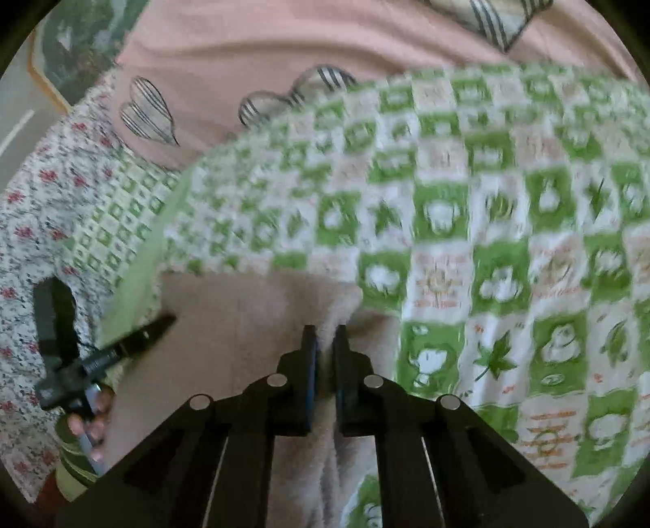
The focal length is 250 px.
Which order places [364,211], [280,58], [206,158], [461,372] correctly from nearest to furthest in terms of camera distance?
[461,372] < [364,211] < [280,58] < [206,158]

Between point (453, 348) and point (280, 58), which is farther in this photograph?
point (280, 58)

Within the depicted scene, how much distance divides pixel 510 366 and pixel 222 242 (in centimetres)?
29.6

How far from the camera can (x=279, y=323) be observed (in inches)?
5.24

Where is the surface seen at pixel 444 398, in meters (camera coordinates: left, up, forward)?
(-0.040, -0.042, 0.067)

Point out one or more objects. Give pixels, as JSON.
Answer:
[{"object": "floral red-and-white fabric", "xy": [37, 211]}]

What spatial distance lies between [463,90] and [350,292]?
234mm

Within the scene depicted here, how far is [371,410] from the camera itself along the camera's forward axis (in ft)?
0.229

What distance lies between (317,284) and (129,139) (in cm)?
69.6

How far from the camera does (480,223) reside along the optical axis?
138 millimetres

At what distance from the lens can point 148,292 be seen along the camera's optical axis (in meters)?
0.363

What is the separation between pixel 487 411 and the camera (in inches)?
3.74

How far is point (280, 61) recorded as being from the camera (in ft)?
0.809

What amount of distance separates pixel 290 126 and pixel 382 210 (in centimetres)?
20.3

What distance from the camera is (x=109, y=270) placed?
0.459 m

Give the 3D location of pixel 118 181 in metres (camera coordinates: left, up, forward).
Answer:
(0.530, 0.226, 0.459)

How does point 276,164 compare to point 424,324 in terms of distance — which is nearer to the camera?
point 424,324

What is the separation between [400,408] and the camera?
0.064m
